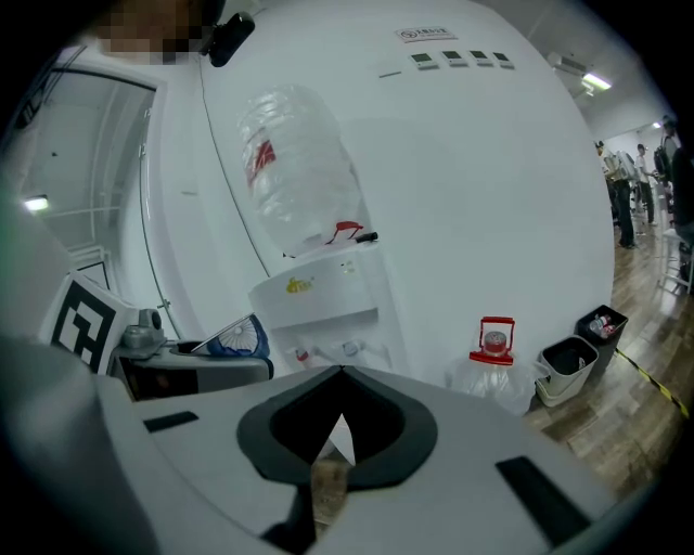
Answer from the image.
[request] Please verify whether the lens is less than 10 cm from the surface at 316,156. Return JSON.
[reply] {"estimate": false}
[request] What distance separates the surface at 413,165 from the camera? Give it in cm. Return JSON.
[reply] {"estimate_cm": 40.5}
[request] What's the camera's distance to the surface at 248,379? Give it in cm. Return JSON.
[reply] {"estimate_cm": 10.4}
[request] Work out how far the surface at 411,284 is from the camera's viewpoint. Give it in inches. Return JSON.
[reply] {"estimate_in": 19.1}
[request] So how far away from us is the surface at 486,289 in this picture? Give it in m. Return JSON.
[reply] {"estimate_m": 0.429}
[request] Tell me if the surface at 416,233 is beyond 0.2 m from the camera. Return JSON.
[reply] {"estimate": true}
